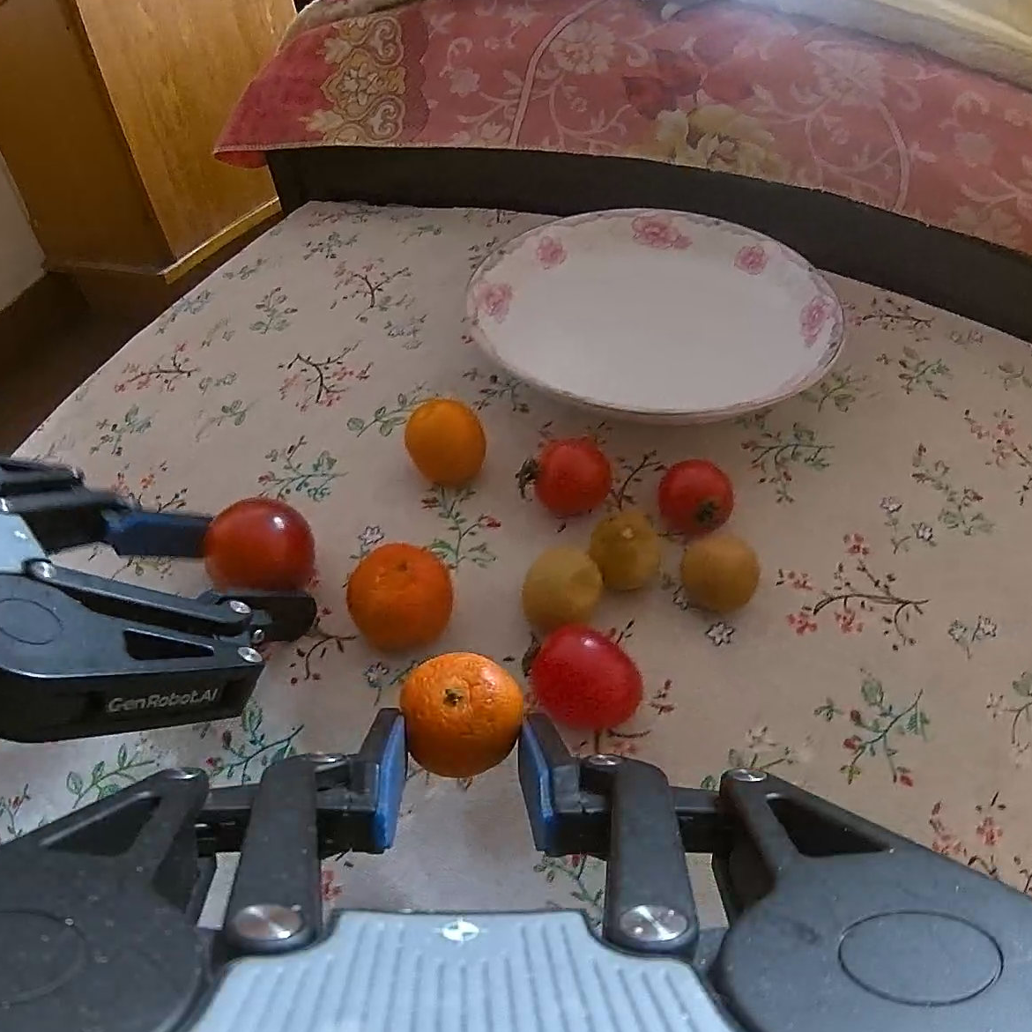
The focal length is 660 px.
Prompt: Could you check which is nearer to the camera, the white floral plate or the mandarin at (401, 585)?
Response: mandarin

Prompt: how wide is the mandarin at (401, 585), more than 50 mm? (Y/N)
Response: N.

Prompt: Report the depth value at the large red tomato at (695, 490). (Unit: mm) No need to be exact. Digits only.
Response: 221

